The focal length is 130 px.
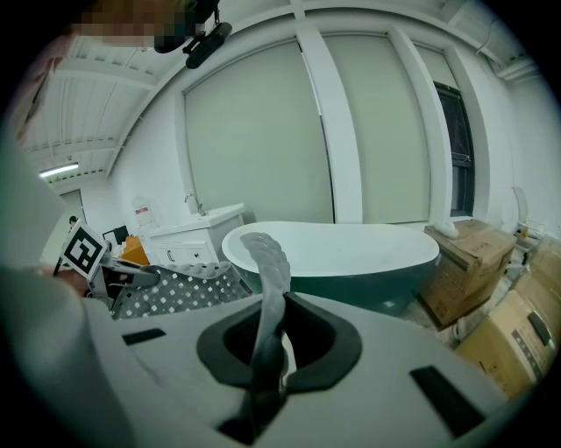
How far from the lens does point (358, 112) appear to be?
811mm

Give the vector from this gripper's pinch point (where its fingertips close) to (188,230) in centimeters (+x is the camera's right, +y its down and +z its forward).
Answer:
(-65.0, -2.7, 69.9)

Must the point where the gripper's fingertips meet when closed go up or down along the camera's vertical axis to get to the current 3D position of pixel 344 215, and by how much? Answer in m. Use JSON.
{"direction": "up", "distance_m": 0.145}

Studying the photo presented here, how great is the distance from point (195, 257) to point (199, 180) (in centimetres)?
98.4

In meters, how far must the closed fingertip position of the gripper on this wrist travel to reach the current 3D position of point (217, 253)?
0.890

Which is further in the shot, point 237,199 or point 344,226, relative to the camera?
point 237,199

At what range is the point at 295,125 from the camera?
3.281 feet

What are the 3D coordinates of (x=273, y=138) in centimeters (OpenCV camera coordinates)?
(-8.9, -80.7, 107.8)

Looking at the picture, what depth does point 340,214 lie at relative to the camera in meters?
1.034

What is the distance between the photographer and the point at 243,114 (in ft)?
3.410

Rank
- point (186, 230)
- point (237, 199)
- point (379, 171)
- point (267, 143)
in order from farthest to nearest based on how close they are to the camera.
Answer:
point (237, 199)
point (267, 143)
point (379, 171)
point (186, 230)

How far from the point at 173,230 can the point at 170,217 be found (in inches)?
38.60

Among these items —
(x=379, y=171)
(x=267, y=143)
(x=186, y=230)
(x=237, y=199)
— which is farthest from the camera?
(x=237, y=199)

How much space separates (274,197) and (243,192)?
1.119ft

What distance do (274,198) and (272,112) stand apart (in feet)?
2.695

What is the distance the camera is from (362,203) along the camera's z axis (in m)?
0.956

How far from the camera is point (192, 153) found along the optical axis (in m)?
1.281

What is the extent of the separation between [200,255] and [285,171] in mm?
987

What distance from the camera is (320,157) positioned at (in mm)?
1056

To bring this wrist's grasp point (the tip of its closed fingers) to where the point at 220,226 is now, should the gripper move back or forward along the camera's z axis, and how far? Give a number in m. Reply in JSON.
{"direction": "forward", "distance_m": 0.819}

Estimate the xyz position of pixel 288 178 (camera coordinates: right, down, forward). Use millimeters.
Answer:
(55, -441, 1175)

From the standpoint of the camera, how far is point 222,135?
115.0 centimetres

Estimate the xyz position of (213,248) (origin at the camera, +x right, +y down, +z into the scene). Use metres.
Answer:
(-0.469, 0.150, 0.829)

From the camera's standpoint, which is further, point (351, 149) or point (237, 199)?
point (237, 199)

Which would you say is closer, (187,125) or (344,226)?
(344,226)

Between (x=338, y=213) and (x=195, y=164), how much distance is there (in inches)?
65.03

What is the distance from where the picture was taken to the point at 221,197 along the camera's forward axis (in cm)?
137.9
